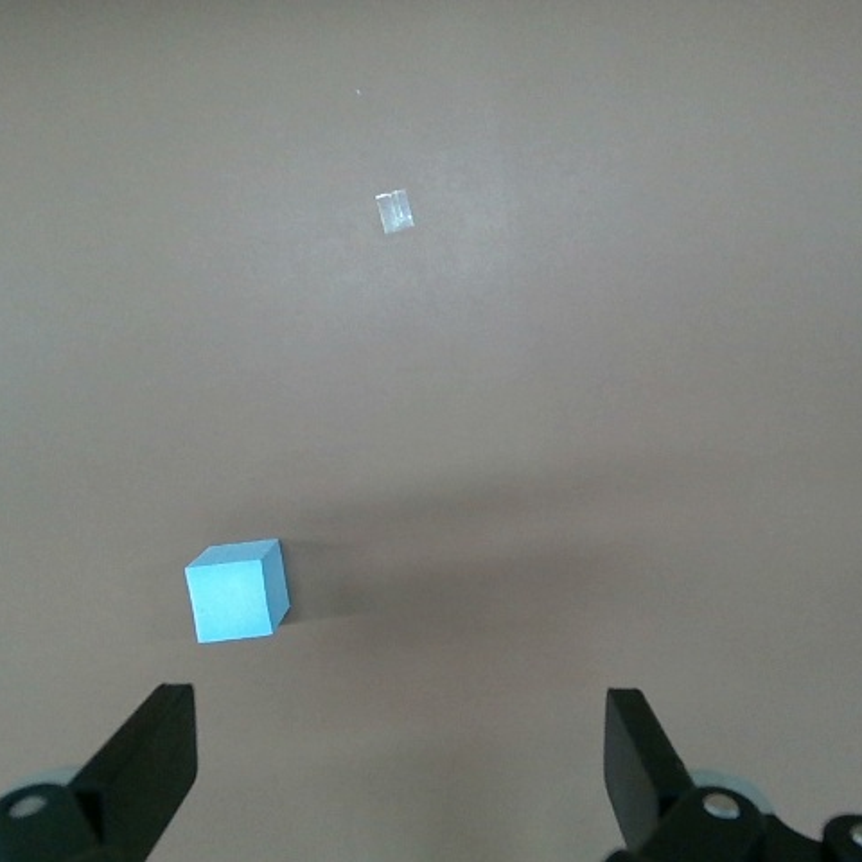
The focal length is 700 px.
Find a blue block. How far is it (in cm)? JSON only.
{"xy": [234, 593], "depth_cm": 53.2}
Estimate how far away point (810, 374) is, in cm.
56.5
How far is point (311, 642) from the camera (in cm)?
59.9
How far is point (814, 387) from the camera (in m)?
0.57
